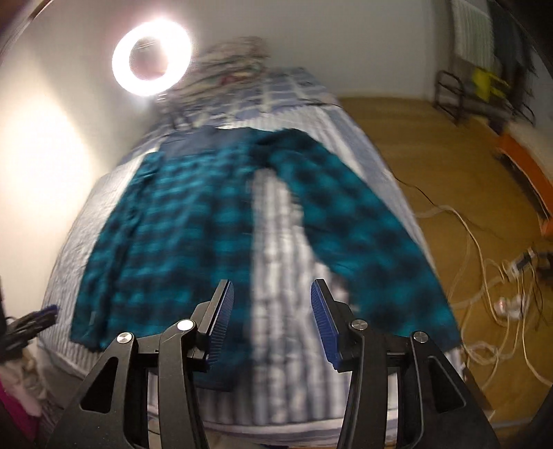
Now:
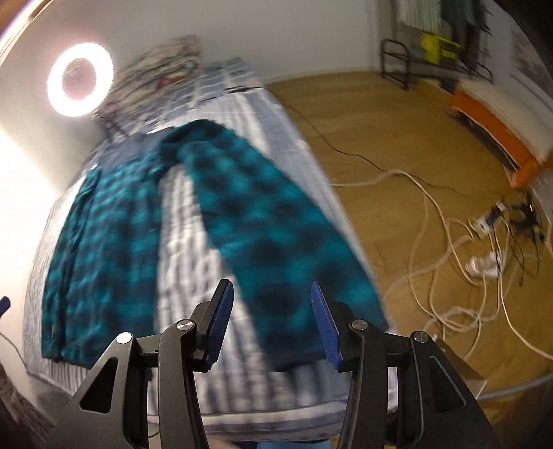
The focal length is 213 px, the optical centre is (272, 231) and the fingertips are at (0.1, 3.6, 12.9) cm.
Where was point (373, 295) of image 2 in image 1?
[452, 321]
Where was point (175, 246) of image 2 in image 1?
[276, 255]
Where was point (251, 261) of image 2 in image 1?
[367, 283]
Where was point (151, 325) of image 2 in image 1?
[240, 331]
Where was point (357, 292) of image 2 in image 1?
[440, 316]
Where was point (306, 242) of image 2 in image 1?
[405, 270]
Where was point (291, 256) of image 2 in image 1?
[397, 281]
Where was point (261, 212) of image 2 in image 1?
[366, 236]
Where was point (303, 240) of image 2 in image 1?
[403, 268]
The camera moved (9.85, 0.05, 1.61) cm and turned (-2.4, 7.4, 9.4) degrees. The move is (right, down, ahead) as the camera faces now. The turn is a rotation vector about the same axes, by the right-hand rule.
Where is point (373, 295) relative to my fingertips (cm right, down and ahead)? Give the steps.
In image 1: (452, 321)
Lens distortion: too large to triangulate
Depth by eye ≈ 16.9 cm
Right of the camera ≈ 9.1 cm
Down from the camera ≈ 5.8 cm
From the fingertips = (right, down, depth) - fingertips = (9.1, 5.8, 16.9) - (0.1, 3.6, 12.9) = (9.0, 2.2, 4.0) cm
Would the fingertips close on that exact spot? no
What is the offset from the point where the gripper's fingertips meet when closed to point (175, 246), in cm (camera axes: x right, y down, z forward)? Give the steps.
In image 1: (276, 255)
Lens distortion: too large to triangulate
Depth by eye ≈ 25.9 cm
Right of the camera ≈ -12.7 cm
Down from the camera ≈ 2.0 cm
From the fingertips = (right, down, depth) - fingertips = (-12.7, 2.0, 25.9) - (0.1, 3.6, 12.9) = (-12.8, -1.6, 13.0) cm
Would the fingertips close on that exact spot? no
